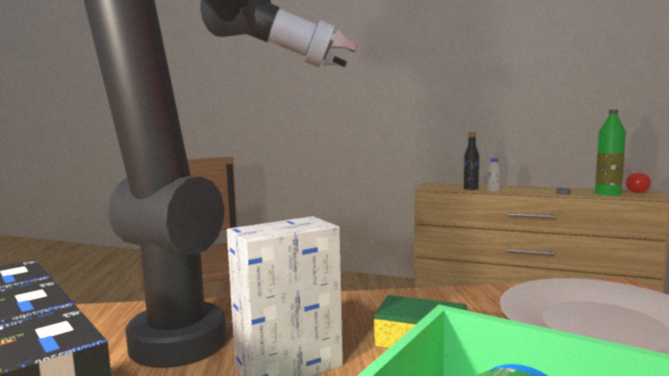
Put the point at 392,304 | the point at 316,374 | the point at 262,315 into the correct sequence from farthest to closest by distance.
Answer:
the point at 392,304 > the point at 316,374 > the point at 262,315

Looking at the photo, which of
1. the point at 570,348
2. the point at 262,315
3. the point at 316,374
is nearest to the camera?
the point at 570,348

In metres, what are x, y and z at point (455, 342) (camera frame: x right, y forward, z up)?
(0.122, 0.496, -0.155)

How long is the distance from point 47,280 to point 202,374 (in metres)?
0.224

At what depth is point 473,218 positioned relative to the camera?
1954 mm

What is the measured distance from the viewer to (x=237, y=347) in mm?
527

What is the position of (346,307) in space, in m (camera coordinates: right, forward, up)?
(0.017, 0.698, -0.170)

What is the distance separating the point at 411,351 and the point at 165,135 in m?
0.330

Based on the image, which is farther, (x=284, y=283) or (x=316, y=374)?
(x=316, y=374)

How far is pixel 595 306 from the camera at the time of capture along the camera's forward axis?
2.191 ft

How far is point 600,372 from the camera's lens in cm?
42.3

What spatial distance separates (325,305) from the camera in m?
0.519

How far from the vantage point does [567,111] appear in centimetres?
258.1

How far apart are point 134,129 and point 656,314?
26.47 inches

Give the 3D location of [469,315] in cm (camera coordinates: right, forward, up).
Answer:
(13.2, 48.4, -12.6)

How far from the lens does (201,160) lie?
6.983 feet

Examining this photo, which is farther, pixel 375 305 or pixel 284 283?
pixel 375 305

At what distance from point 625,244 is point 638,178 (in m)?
0.250

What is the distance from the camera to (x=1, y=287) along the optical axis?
0.353 metres

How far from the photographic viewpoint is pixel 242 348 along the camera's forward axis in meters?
0.511

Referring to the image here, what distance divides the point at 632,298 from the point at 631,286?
0.031 m

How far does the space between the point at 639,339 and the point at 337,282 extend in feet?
1.199
